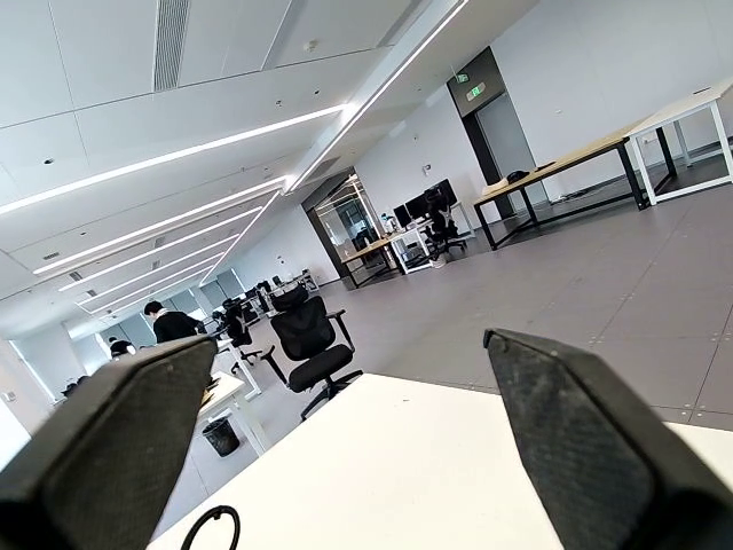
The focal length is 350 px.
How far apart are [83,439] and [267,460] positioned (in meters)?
0.879

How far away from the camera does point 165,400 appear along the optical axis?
7.4 cm

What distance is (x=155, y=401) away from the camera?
7.1 cm

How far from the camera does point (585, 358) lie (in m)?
0.068

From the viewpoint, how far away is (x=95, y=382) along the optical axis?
65 millimetres

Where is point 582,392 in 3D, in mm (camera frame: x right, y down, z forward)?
(39, 15, 62)

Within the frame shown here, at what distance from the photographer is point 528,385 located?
7.8 centimetres

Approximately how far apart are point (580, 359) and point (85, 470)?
0.295 feet

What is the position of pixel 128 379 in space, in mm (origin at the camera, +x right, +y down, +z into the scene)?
(-44, 14, 66)

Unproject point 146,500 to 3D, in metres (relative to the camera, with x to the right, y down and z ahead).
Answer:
(-0.042, 0.037, 0.068)

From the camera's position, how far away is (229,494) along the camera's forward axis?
2.606 feet

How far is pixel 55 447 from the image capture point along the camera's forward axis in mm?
54

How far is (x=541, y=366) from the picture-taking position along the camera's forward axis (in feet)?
0.241

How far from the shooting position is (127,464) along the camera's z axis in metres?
0.064

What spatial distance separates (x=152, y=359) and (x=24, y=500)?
0.099 ft
